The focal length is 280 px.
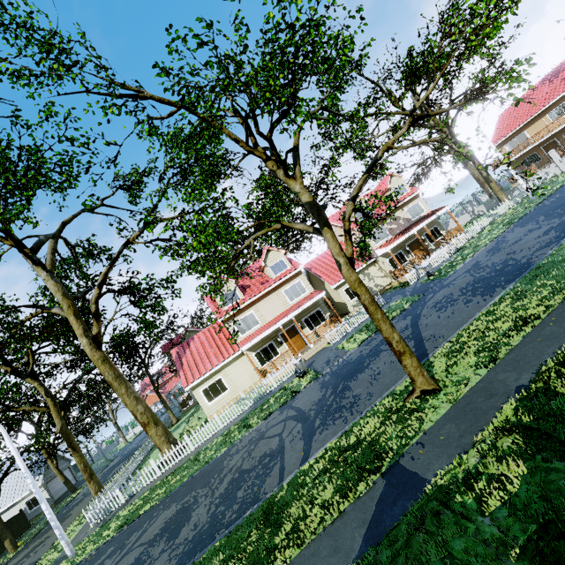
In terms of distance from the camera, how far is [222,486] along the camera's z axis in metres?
10.9

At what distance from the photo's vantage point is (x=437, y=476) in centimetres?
513

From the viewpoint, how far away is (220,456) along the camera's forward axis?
14211 mm

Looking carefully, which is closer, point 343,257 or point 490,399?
point 490,399

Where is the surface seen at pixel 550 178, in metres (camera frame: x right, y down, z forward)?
(25.89, -10.02, 27.30)

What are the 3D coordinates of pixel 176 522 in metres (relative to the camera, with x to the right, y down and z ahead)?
(-3.98, 8.97, 10.57)

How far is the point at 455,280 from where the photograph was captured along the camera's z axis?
16.9 m

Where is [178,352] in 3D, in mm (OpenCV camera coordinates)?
(-9300, 6292, 25328)

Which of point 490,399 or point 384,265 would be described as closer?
point 490,399

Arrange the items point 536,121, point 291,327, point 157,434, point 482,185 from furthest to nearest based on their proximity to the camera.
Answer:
1. point 482,185
2. point 536,121
3. point 291,327
4. point 157,434

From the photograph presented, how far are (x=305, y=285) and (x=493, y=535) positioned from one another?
21.3 metres

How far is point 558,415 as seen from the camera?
488 cm

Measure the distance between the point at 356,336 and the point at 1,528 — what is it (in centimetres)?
3472

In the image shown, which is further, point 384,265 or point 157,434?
point 384,265

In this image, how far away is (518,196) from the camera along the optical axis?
28.7 m

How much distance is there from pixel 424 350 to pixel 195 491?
11.2 m

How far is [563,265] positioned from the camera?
975cm

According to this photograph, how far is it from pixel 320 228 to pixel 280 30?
183 inches

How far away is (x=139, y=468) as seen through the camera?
2269 centimetres

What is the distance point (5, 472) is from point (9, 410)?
829 cm

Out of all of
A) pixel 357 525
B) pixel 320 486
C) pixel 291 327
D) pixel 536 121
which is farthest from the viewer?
pixel 536 121

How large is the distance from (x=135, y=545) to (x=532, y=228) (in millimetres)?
25157

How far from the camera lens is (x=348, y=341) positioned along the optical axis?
18.9m
